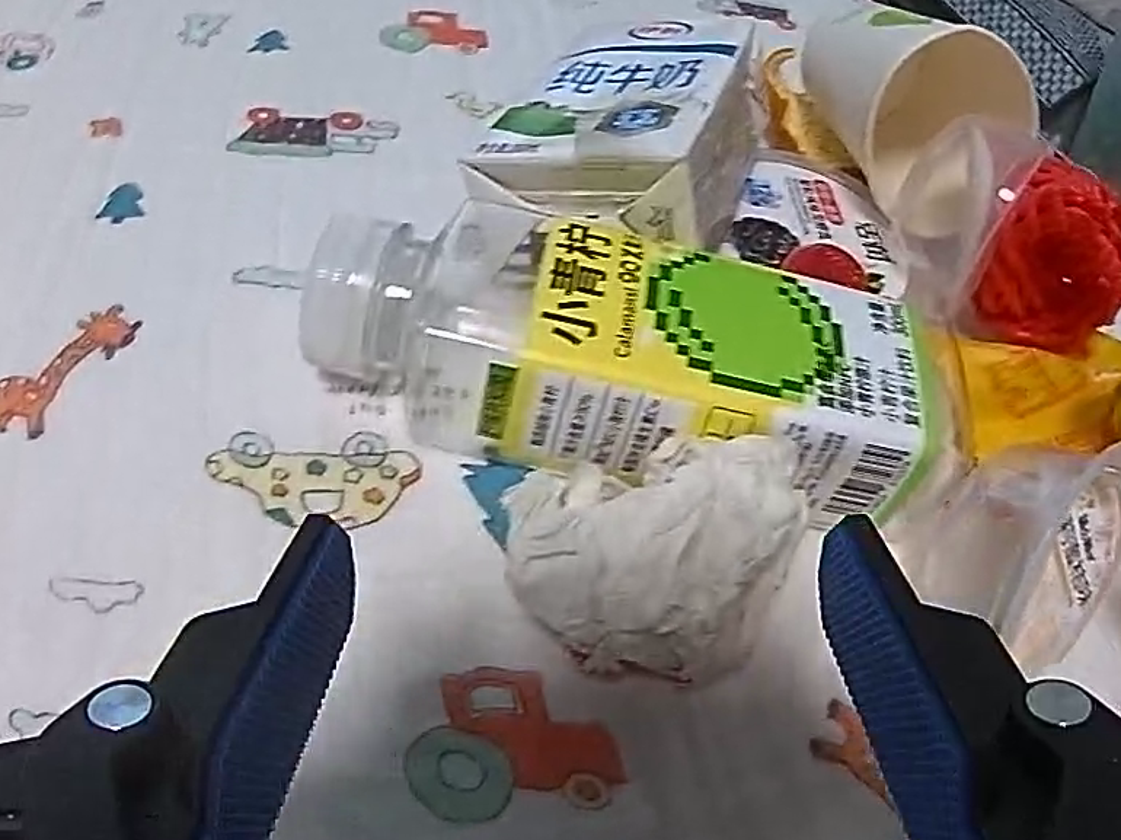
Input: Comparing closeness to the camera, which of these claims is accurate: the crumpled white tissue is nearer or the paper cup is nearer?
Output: The crumpled white tissue is nearer.
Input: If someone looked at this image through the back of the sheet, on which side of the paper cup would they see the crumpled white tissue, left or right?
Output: Right.
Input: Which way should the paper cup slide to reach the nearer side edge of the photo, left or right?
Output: Right.
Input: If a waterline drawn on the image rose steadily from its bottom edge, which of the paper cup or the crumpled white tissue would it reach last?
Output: The paper cup.
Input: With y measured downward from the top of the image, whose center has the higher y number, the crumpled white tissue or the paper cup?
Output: The crumpled white tissue.
